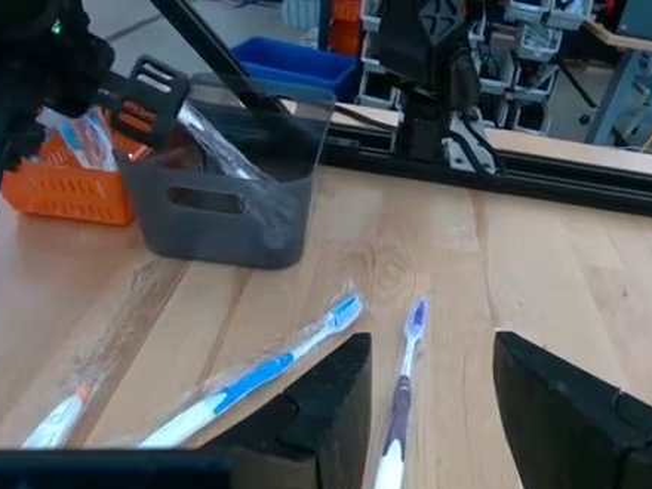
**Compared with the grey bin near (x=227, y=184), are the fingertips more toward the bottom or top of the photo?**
The fingertips are closer to the bottom edge than the grey bin near (x=227, y=184).

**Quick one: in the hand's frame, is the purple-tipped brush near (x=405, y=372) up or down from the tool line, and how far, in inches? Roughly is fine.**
It's 5in down in the gripper's frame.

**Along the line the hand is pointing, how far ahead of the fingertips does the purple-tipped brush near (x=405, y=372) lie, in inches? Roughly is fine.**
About 7in.

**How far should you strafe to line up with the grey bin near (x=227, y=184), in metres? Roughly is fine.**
About 0.12m to the left.

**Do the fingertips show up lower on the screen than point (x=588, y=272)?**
Yes.

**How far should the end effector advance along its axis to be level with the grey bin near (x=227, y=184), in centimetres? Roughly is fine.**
Approximately 22cm.

